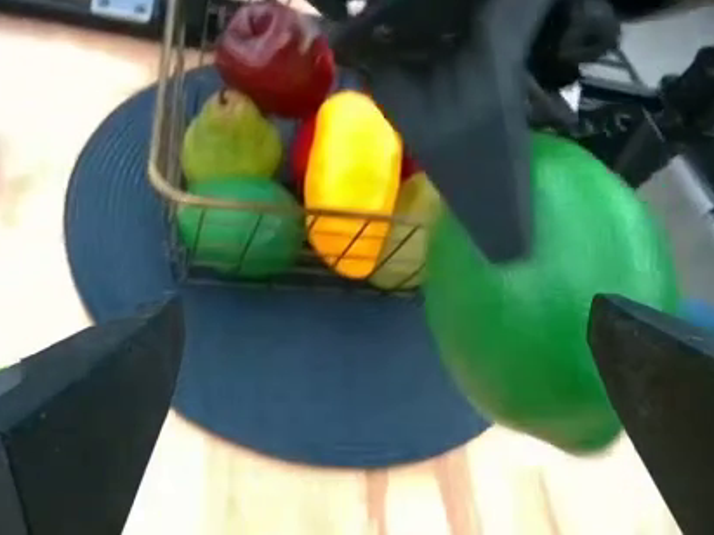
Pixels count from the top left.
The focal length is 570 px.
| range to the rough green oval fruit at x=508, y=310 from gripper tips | 4.5 centimeters |
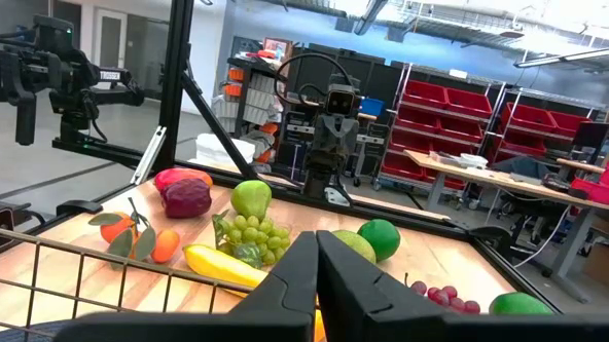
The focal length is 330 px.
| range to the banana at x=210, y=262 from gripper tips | 32.0 centimeters |
